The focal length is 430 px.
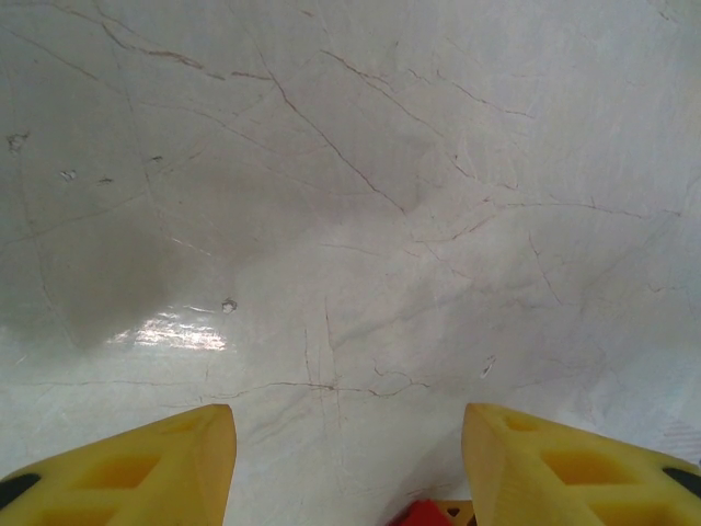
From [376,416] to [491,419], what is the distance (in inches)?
4.01

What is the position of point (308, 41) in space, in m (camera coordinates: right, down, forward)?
(-0.009, -0.055, 0.105)

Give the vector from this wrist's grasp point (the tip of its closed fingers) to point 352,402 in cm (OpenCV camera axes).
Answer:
(0.2, 1.7, 7.1)

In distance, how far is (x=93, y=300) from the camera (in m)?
0.102

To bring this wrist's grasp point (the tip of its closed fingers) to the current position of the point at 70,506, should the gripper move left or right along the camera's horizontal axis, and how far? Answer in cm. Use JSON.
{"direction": "left", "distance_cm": 3.7}

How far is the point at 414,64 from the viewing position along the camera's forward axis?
12.3 cm

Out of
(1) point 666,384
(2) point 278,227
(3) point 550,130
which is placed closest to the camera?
(2) point 278,227

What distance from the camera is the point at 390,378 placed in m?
0.170

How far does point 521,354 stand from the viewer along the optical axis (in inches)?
8.55

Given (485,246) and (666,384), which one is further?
(666,384)

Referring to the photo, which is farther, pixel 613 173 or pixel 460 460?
pixel 460 460

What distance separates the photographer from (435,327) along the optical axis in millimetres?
172

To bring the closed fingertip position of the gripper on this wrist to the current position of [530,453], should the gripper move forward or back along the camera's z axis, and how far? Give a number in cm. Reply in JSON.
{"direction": "back", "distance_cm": 2.6}

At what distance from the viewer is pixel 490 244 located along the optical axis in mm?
171

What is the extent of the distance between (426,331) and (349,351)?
3.6cm

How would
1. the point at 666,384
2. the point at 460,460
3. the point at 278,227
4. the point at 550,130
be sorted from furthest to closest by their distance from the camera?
the point at 666,384 → the point at 460,460 → the point at 550,130 → the point at 278,227

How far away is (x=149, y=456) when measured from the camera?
0.069 meters

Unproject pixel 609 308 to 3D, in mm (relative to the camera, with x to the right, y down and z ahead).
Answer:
(156, 26, 251)

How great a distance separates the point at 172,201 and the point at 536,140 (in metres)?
0.132

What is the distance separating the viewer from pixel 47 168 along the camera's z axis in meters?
0.087

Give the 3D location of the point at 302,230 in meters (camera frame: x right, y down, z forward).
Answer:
(-0.012, -0.010, 0.124)

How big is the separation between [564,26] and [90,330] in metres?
0.175

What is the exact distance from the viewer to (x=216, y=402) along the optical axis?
0.430ft

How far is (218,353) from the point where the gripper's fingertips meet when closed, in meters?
0.050

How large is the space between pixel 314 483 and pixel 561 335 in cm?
15.1

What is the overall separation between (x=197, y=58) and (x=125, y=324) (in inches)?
2.60

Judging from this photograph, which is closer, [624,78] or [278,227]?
[278,227]
